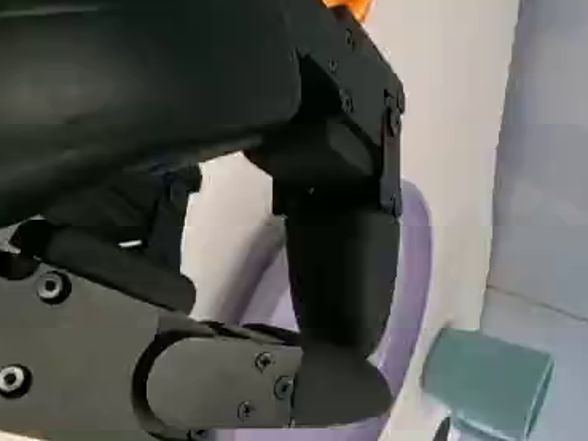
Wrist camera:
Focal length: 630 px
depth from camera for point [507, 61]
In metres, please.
0.507
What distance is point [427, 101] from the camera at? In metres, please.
0.414
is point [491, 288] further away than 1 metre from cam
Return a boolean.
false
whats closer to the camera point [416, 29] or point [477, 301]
point [416, 29]
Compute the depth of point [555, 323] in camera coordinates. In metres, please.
0.577
